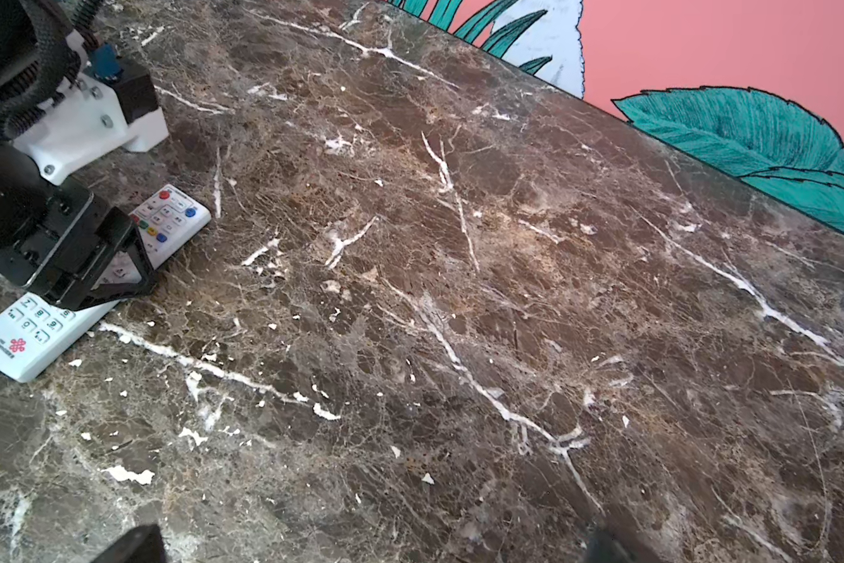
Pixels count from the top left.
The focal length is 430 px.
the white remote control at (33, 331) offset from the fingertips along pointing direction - 21 cm
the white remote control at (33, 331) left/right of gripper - left
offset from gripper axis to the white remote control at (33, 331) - left: 24 cm, down: 7 cm
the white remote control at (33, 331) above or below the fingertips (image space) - above
